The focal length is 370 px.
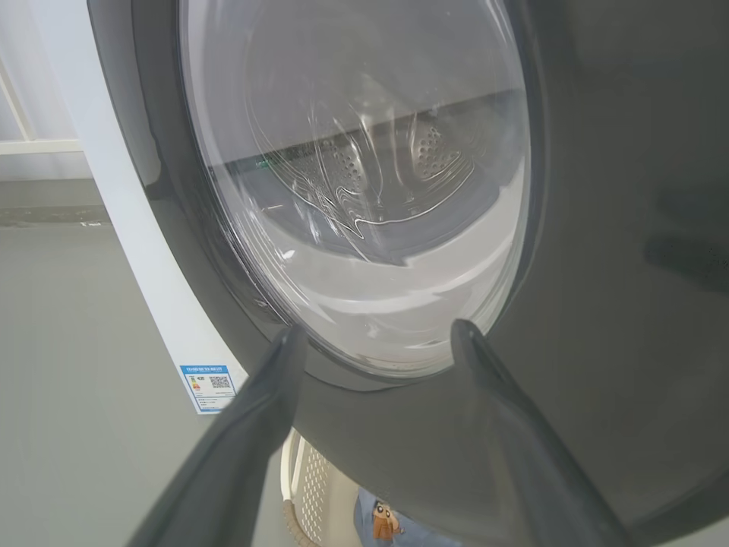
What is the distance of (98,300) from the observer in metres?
0.918

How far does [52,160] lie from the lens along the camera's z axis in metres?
1.407

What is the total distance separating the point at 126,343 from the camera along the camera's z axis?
787 mm

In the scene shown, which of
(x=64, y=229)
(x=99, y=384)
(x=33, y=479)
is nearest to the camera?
(x=33, y=479)

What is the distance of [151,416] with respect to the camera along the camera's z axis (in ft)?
2.069

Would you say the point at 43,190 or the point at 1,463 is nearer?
the point at 1,463

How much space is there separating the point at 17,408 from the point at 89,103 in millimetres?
597

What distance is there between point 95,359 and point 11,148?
99.7 cm

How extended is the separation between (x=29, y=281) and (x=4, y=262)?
7.04 inches

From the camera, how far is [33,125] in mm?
1235

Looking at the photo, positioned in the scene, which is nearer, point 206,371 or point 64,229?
point 206,371

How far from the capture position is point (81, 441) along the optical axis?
23.43 inches

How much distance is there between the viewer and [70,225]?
50.99 inches

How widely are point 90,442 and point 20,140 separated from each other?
1.178 m

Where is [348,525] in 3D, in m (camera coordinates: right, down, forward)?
(-0.022, 0.332, 0.473)

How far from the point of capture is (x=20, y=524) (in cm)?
48.9

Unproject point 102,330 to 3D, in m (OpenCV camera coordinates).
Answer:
(-0.560, 0.123, 0.823)

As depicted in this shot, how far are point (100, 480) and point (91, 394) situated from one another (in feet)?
0.620

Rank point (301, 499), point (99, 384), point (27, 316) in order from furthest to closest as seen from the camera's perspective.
point (27, 316)
point (99, 384)
point (301, 499)

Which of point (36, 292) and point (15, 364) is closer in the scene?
point (15, 364)

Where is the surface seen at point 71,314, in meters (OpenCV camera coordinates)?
(-0.665, 0.094, 0.875)

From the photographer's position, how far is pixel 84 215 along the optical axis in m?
1.265

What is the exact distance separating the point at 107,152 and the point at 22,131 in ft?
4.049
